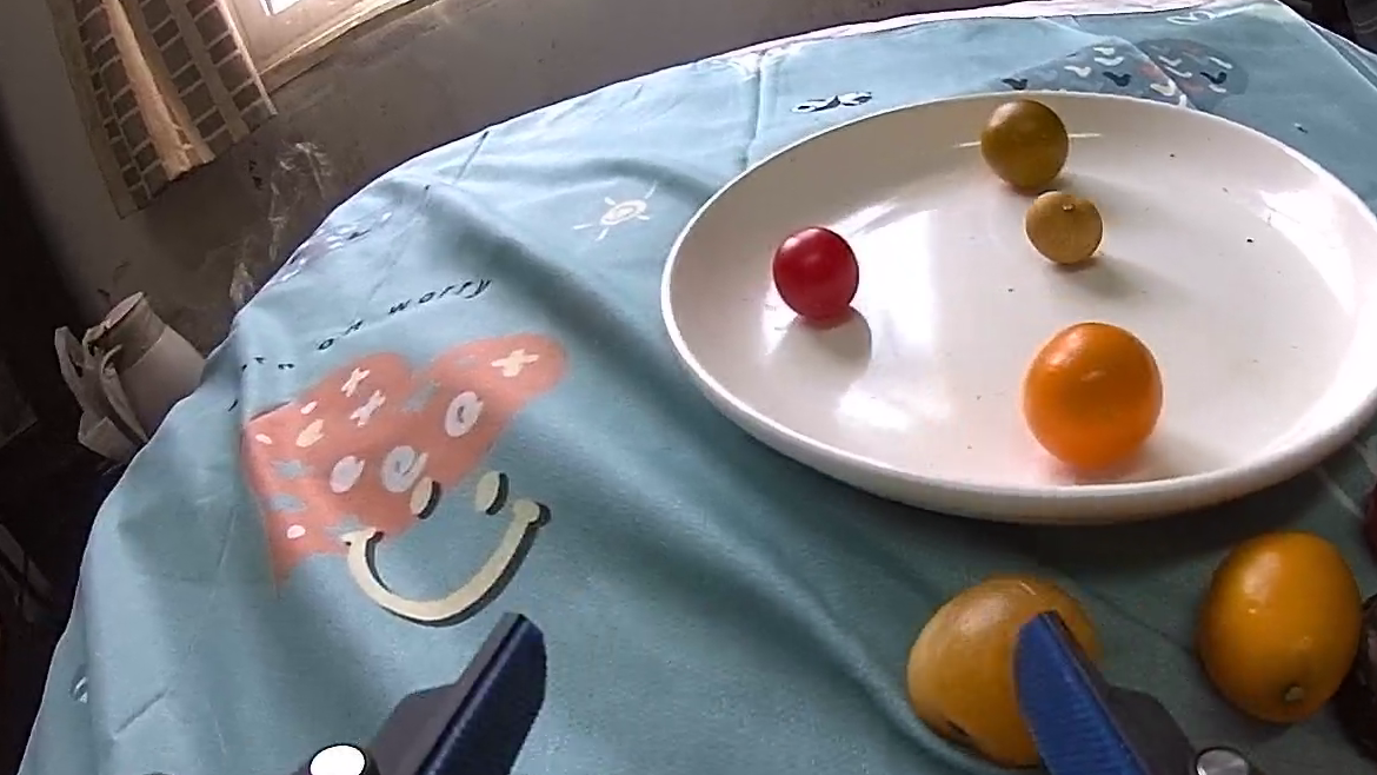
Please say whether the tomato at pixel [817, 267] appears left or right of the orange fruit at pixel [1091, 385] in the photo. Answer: left
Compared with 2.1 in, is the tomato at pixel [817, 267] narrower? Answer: yes
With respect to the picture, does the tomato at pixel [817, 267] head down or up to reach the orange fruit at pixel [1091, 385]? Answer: down
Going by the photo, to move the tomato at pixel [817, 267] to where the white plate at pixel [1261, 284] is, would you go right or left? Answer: right
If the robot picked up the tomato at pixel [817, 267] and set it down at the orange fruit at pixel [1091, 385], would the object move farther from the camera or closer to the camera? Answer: closer
